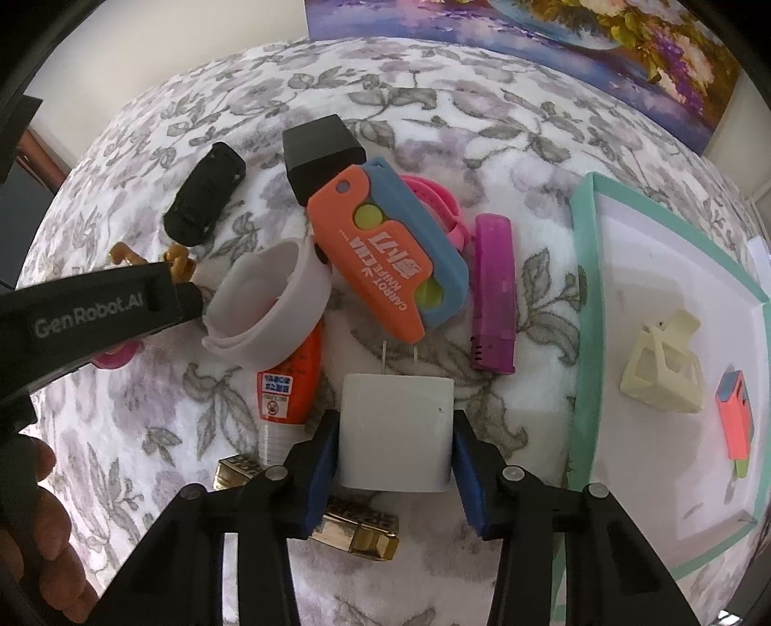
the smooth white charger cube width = 41 millimeters
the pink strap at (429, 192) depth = 132 millimeters
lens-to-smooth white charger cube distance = 104 millimeters
